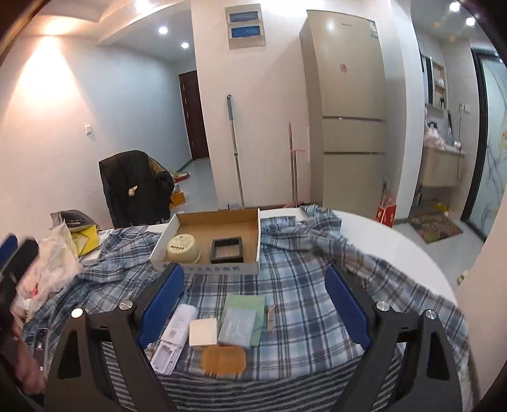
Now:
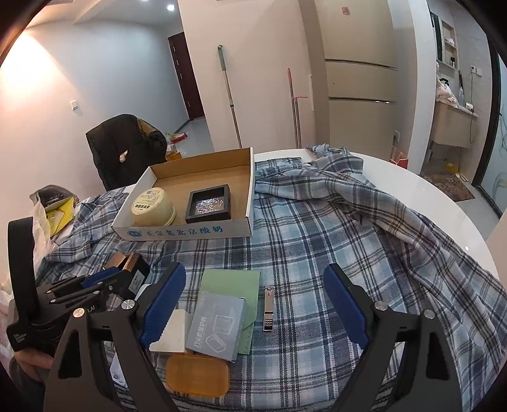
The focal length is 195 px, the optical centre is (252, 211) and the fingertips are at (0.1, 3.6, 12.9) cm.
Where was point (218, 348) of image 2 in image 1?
[240, 341]
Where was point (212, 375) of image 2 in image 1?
[233, 360]
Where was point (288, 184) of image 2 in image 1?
[285, 238]
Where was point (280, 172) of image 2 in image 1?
[279, 229]
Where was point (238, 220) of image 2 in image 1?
[250, 263]
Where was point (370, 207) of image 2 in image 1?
[340, 256]
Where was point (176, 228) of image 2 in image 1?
[204, 266]
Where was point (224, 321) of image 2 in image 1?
[244, 324]
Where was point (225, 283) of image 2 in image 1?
[241, 303]
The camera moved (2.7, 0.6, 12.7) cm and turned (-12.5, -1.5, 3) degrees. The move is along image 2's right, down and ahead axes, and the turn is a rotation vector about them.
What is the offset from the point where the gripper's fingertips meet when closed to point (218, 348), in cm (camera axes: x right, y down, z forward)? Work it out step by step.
In image 1: (240, 341)
Lens distortion: significant, but it mostly cancels in the depth
Corrected for the turn = (240, 341) rotated by (12.5, 1.5, -3) degrees = (251, 287)
Parallax in y = 287 − 348 = -61 px
Pixels from centre = 287 − 211 = 76 px
Depth = (focal length × move down − pixels from centre × move ahead) ÷ parallax = (195 × 0.6 − 76 × 12.7) ÷ (-61) = (117 − 965.2) ÷ (-61) = -848.2 ÷ (-61) = 13.9 cm
Right of the camera ≈ -3.0 cm
Down from the camera ≈ 12.1 cm
Offset = (right, down, depth) − fingertips = (-3.0, 12.1, 13.9) − (0.1, 3.6, 12.9) = (-3.1, 8.5, 1.0) cm
Between the fingers? no
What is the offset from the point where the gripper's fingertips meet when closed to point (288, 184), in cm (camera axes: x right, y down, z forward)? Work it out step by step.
In image 1: (285, 238)
Lens distortion: small
Corrected for the turn = (285, 238) rotated by (12.5, 1.5, -3) degrees = (290, 193)
Parallax in y = 193 − 184 = 9 px, too small to triangulate
Depth by eye ≈ 31.8 cm
Right of the camera = (x − centre x) × depth ÷ focal length = (288 − 252) × 31.8 ÷ 195 = 5.9 cm
Down from the camera = (y − centre y) × depth ÷ focal length = (184 − 211) × 31.8 ÷ 195 = -4.4 cm
Offset = (right, down, depth) − fingertips = (5.9, -4.4, 31.8) − (0.1, 3.6, 12.9) = (5.8, -8.0, 18.9) cm
Between the fingers? no
